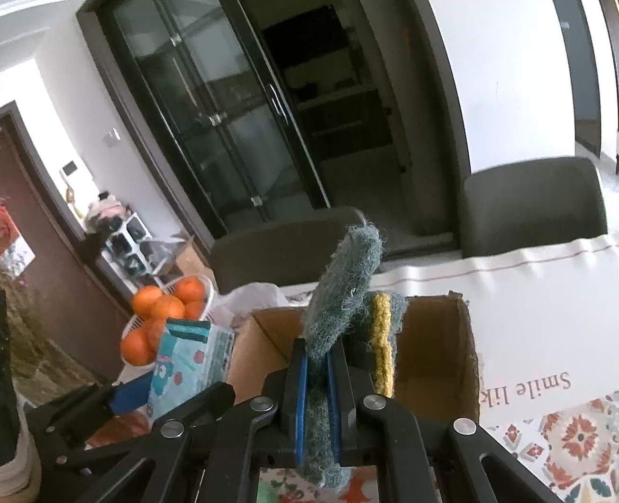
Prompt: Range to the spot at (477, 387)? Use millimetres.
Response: 165 mm.

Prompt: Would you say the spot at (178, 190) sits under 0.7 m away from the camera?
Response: Nope.

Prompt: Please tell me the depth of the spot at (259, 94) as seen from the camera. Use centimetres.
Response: 122.9 cm.

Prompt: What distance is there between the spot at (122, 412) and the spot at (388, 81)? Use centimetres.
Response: 149.9 cm.

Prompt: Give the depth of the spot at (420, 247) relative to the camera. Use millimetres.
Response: 1622 mm.

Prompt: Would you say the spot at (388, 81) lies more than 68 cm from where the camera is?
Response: Yep.

